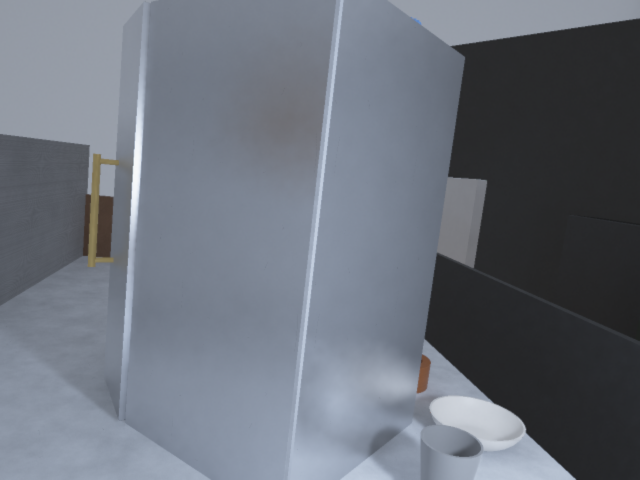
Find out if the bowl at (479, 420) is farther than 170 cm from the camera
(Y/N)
N
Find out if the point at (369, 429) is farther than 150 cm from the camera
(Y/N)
N
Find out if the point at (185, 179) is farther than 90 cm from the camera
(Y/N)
N
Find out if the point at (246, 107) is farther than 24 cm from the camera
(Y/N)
Y
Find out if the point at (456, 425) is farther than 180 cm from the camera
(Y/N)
N
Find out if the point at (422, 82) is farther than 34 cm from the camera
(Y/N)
Y
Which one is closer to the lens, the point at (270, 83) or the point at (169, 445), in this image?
point at (270, 83)
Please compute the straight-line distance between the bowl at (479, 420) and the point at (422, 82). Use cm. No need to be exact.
53
